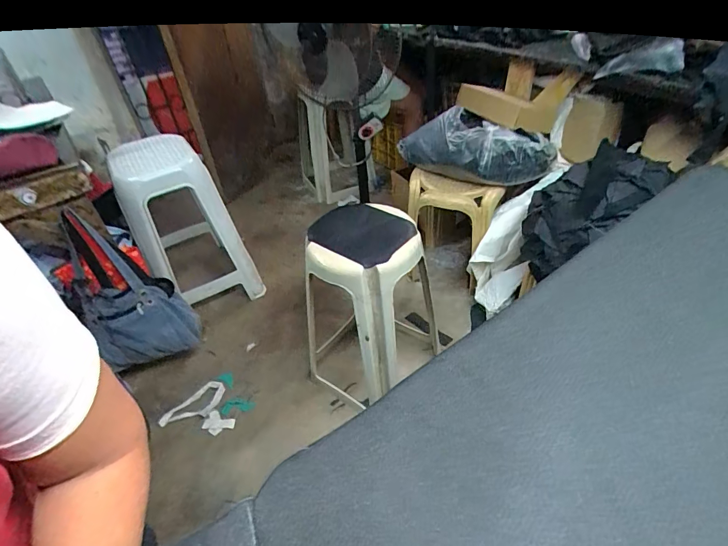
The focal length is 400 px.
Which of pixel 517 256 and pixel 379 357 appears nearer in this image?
pixel 379 357

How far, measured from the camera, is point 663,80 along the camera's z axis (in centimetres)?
104.2

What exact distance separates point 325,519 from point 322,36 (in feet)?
4.07

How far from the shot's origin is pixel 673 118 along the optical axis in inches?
46.02

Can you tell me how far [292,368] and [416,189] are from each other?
75.9 cm

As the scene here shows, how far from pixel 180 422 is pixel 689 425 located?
1.29m

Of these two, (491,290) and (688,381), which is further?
(491,290)

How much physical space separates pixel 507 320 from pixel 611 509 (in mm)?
215

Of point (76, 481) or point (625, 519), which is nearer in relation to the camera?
point (76, 481)

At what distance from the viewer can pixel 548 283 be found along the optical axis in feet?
1.76

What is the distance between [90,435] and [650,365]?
53.5 cm

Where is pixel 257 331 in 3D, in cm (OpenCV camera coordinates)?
(-42.1, 23.1, 156.8)

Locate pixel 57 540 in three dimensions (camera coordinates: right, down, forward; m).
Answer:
(-0.210, 0.183, 0.271)

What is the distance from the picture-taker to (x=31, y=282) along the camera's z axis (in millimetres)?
233

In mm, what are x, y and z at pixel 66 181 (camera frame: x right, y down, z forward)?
(-762, -235, 1013)

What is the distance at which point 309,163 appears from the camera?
2460mm

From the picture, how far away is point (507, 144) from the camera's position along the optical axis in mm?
1171

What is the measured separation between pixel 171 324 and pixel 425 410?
3.507 ft

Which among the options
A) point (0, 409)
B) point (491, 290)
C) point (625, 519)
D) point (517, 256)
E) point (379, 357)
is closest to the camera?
point (0, 409)

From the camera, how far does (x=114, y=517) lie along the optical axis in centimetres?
29.0

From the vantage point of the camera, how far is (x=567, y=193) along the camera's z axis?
1031mm

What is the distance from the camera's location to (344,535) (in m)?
0.33

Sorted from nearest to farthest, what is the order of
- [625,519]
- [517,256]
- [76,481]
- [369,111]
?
1. [76,481]
2. [625,519]
3. [517,256]
4. [369,111]
